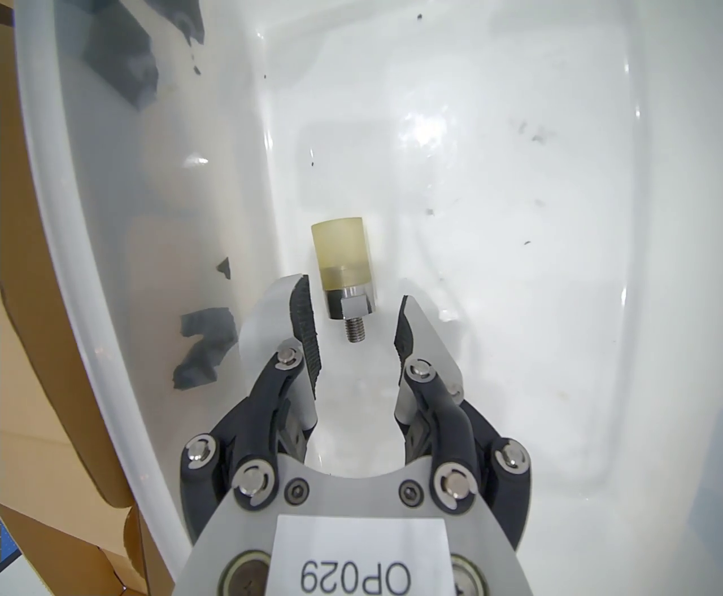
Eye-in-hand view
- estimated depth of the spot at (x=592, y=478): 14.1 centimetres
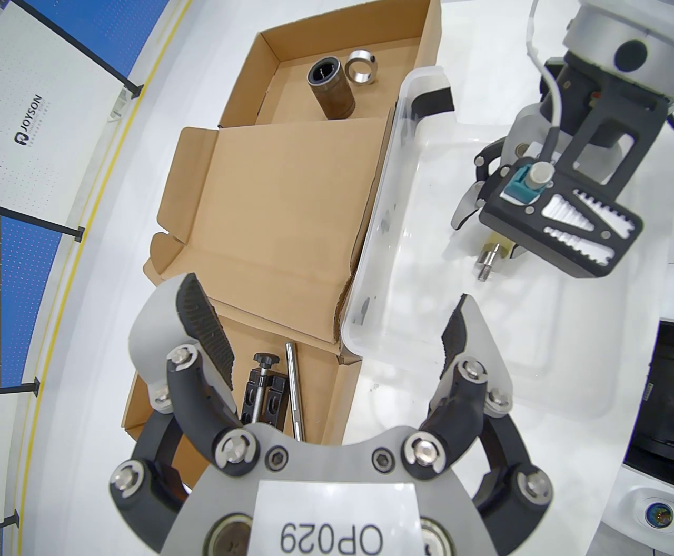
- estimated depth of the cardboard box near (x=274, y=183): 35.0 centimetres
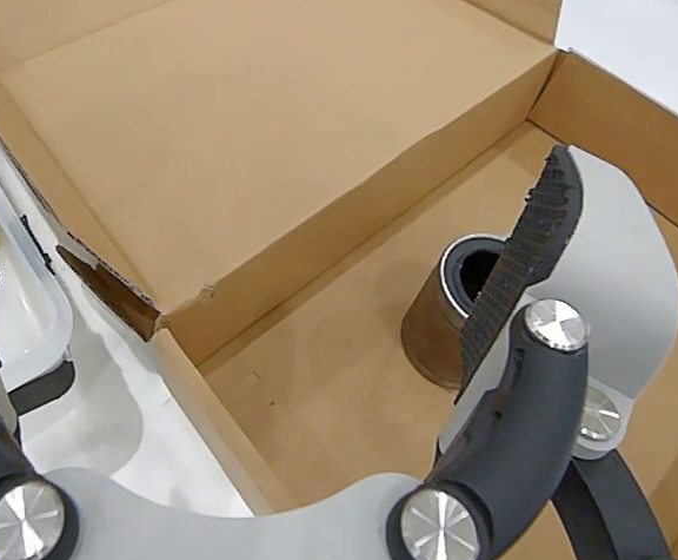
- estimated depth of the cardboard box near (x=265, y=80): 33.1 centimetres
